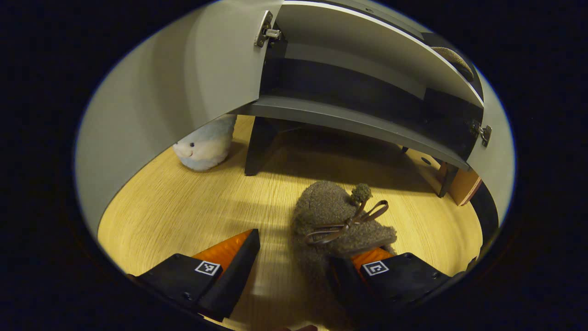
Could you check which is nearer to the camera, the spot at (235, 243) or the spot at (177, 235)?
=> spot at (235, 243)
